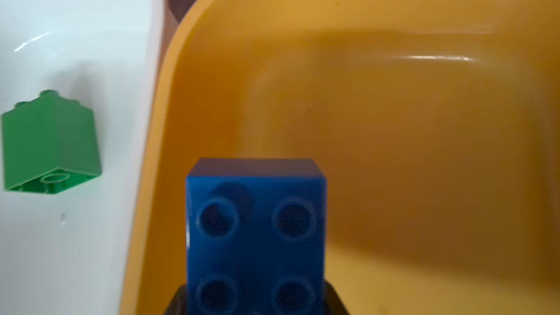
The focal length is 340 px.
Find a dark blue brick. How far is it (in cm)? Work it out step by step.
Location: (256, 227)
Edges: (186, 291), (324, 291)
Size in pixels = 324 − 186 = 138 px
Actual size ≈ 2.9 cm
Depth = focal length × actual size ÷ size in pixels = 340 × 2.9 ÷ 138 = 7.1 cm
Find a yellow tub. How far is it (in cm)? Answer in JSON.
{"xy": [507, 158], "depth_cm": 14.3}
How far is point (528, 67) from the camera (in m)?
0.142
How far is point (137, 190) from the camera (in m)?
0.114
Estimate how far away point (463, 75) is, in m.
0.154
